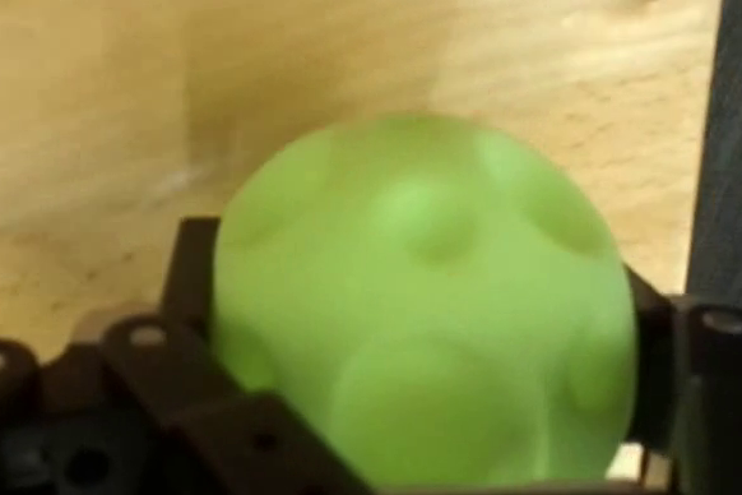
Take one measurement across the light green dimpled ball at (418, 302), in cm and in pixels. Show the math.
Real span ≈ 5.8 cm
Edges: (214, 302), (632, 302)
Apparent span = 632 - 214 = 418 px
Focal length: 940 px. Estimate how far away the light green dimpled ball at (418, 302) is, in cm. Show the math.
Depth = focal length × real span / apparent span = 940 × 5.8 / 418 = 13.0 cm
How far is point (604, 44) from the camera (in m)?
0.174
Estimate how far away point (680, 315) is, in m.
0.129
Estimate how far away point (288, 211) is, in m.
0.133
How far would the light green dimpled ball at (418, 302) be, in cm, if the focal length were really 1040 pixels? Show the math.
Depth = focal length × real span / apparent span = 1040 × 5.8 / 418 = 14.4 cm
